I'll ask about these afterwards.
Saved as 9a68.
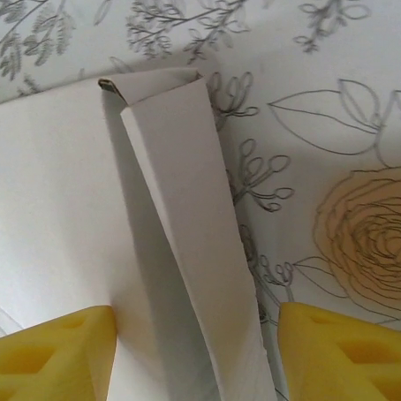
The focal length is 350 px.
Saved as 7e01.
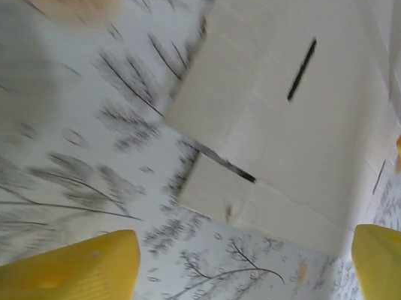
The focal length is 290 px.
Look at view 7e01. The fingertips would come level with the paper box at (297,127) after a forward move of 104mm.
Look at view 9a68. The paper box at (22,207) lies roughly 75mm from the fingertips.
